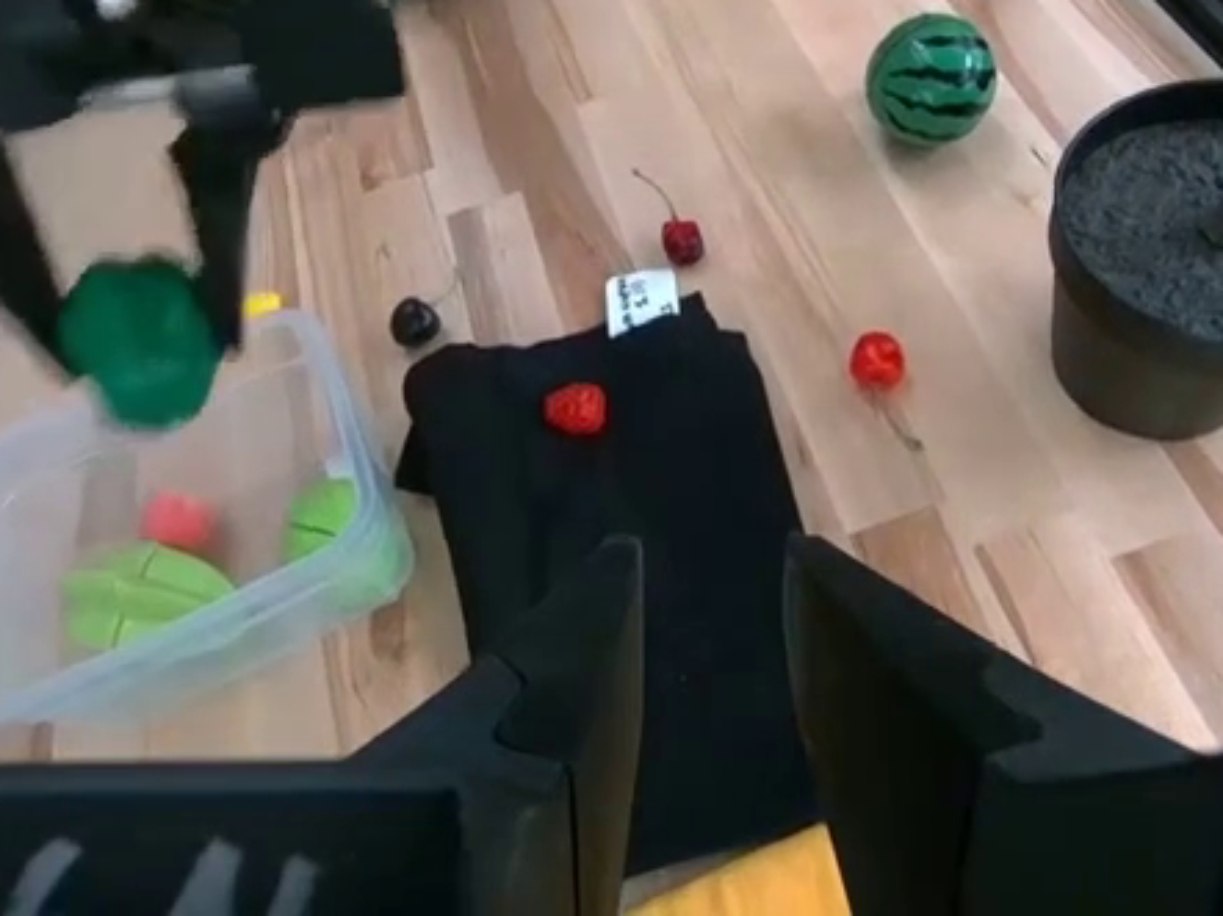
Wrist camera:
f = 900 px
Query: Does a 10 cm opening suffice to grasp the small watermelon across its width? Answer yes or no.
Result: Yes
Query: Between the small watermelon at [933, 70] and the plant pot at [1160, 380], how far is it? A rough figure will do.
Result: 19 cm
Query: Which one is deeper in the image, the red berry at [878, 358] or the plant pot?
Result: The red berry
